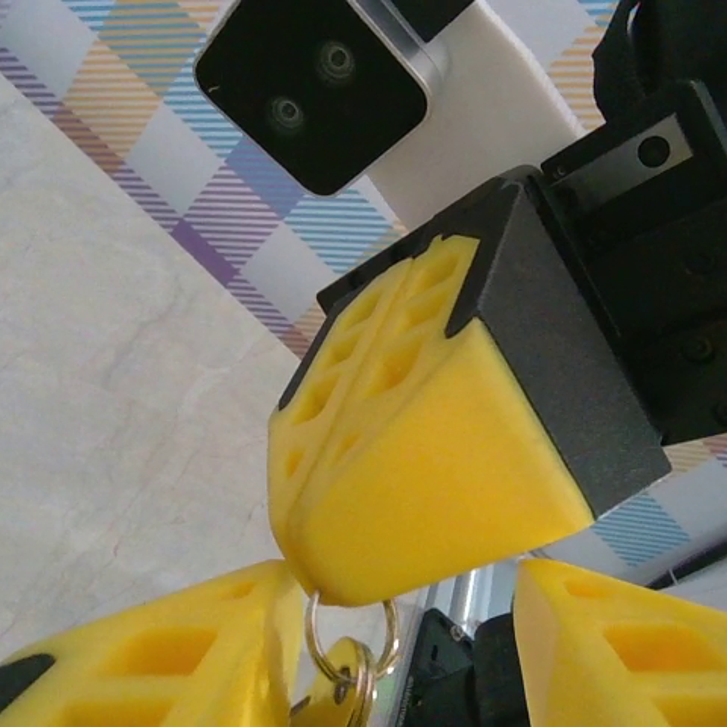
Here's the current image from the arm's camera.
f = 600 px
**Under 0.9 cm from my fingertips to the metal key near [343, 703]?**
No.

